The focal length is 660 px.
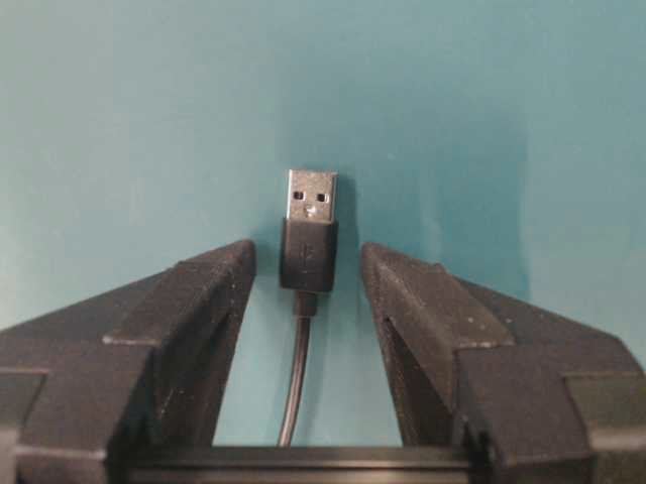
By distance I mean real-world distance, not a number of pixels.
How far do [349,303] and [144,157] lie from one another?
2.39 inches

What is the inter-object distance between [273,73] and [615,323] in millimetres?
100

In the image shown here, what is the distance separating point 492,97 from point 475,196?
2.3 cm

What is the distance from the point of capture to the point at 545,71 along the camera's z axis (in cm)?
14.9

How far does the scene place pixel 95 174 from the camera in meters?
0.160

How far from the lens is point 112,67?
0.155 metres

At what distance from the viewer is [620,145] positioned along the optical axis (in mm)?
149

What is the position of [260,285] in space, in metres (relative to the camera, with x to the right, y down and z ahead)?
(-0.014, 0.009, 0.162)

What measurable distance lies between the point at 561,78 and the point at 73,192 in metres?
0.118

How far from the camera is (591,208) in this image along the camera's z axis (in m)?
0.152

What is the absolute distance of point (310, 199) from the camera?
0.148 m

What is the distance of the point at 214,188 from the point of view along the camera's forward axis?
0.158m

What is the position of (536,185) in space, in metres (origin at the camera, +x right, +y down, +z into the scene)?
(0.050, -0.015, 0.152)

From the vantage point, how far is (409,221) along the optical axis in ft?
0.511

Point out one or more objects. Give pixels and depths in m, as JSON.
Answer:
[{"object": "USB", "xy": [310, 237], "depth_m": 0.149}]
